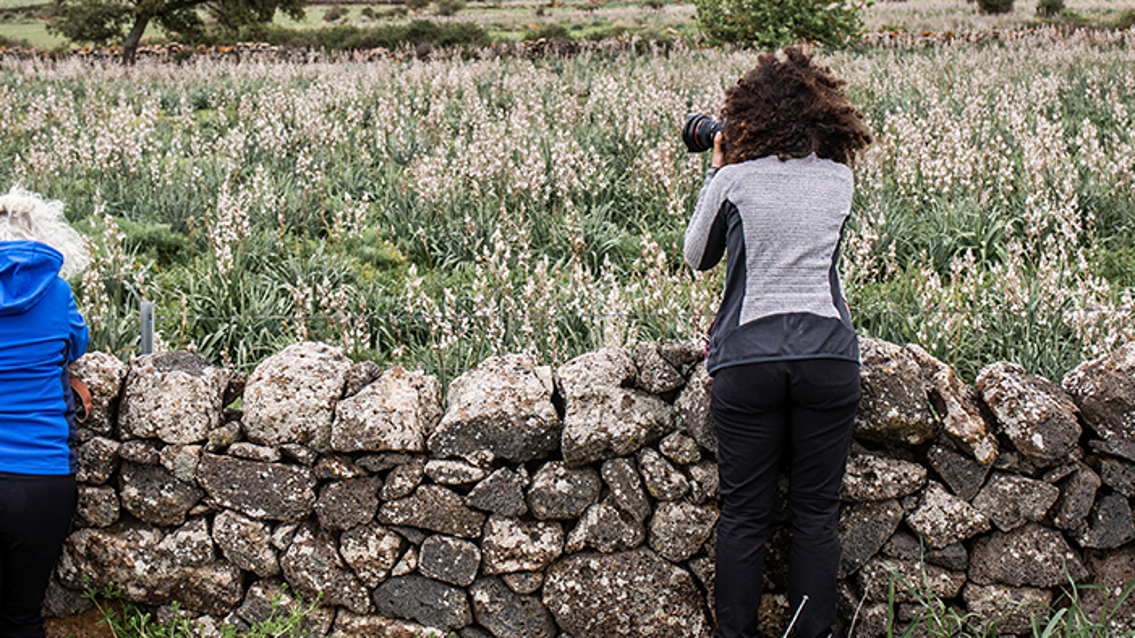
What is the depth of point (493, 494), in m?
4.035
